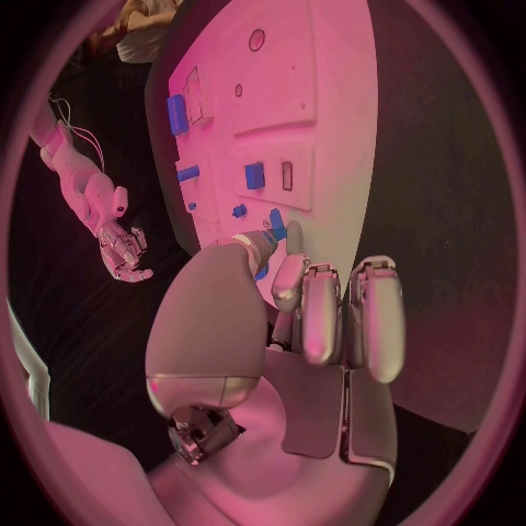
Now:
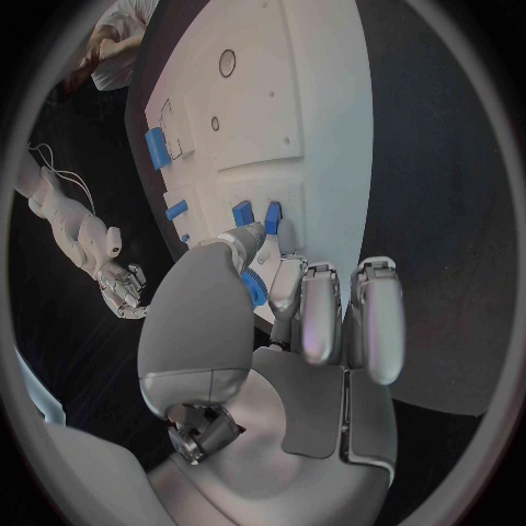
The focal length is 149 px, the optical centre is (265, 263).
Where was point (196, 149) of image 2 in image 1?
[216, 114]
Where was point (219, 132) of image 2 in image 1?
[241, 98]
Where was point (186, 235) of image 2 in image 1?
[193, 203]
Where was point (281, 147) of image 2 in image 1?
[297, 111]
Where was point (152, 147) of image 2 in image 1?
[173, 111]
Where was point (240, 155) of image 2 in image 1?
[259, 118]
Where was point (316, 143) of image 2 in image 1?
[328, 111]
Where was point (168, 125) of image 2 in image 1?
[191, 92]
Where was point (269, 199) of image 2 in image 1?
[281, 160]
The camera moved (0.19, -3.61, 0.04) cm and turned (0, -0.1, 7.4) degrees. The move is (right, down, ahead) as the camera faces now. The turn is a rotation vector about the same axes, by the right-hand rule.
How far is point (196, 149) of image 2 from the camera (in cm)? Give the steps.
Match in image 1: (216, 114)
Lens distortion: too large to triangulate
Depth by eye ~ 16.7 cm
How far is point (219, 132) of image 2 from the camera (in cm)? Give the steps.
Match in image 1: (241, 98)
Lens distortion: too large to triangulate
Depth by eye ~ 12.4 cm
